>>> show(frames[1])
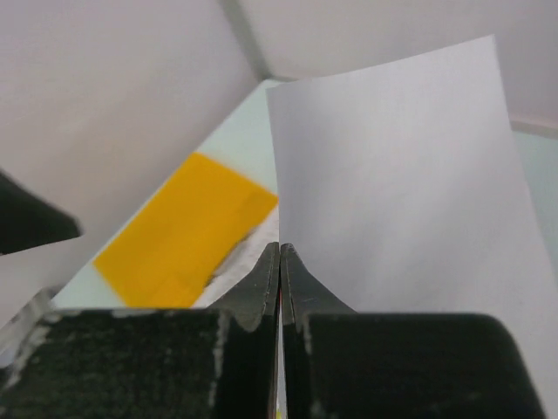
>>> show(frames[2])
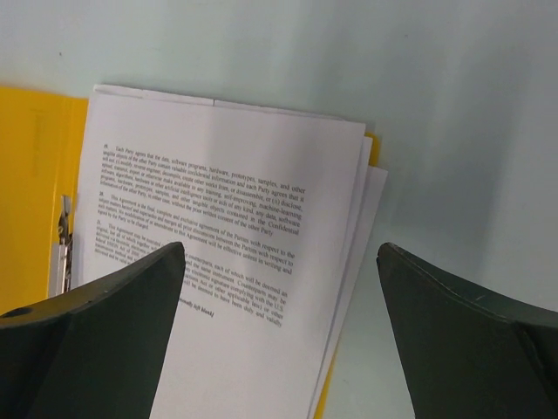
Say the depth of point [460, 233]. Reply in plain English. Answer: 0.151 m.
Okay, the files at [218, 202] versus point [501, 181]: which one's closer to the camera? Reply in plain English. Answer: Point [501, 181] is nearer the lens.
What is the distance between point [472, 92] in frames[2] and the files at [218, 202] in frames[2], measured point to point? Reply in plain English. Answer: ~0.145 m
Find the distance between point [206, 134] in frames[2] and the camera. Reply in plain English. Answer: It's 0.212 m away.
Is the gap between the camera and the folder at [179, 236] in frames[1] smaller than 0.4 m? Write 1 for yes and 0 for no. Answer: 0
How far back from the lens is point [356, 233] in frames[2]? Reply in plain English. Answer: It's 0.172 m away.
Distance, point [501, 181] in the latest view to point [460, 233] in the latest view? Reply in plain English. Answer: Looks like 0.027 m.
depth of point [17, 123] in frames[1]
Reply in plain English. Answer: 0.581 m, roughly.
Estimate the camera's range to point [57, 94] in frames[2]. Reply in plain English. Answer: I'd estimate 0.283 m.
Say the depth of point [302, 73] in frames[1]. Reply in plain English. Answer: The depth is 0.807 m.
